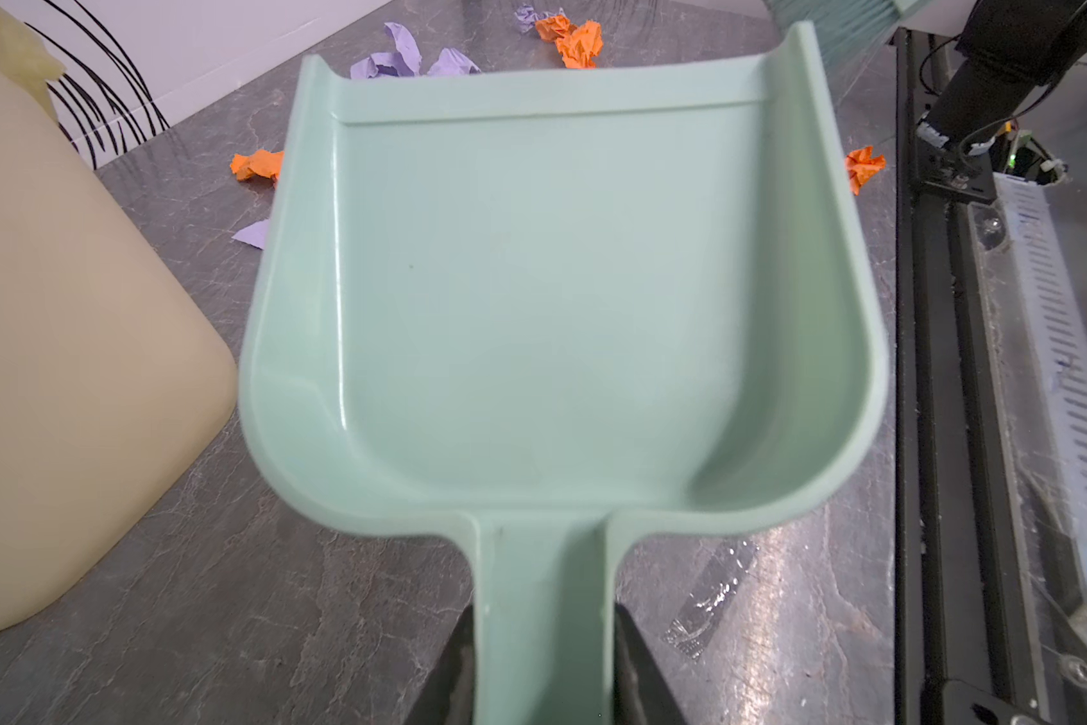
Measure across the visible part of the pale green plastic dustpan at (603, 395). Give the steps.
Physical size ≈ 12.9 cm
Edge pixels: (242, 420), (886, 376)
Size in the image = sqrt((886 - 242)^2 + (420 - 376)^2) = 646 px
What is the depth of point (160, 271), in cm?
21.7
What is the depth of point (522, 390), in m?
0.118
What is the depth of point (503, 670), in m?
0.075
